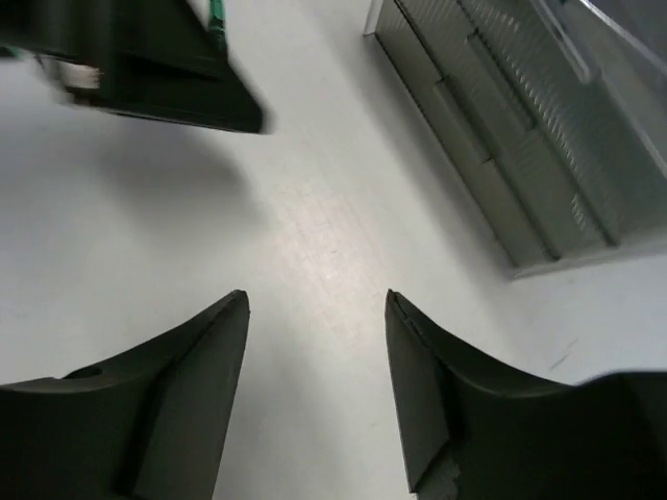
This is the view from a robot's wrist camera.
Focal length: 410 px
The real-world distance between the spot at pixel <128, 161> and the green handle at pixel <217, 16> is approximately 140 millimetres.
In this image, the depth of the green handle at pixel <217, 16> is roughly 332 millimetres.
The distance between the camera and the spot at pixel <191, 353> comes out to 90 millimetres.
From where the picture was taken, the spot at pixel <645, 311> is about 347 millimetres away.
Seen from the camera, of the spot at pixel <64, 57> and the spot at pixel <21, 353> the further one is the spot at pixel <21, 353>.
